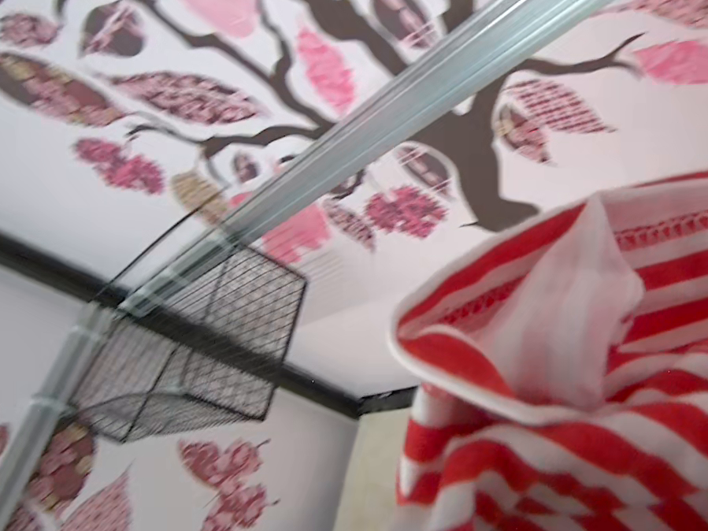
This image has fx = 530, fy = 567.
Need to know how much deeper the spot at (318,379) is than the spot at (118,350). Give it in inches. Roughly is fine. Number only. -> 7
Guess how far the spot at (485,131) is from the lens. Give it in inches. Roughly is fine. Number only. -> 16
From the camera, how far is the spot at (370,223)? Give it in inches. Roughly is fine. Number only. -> 22
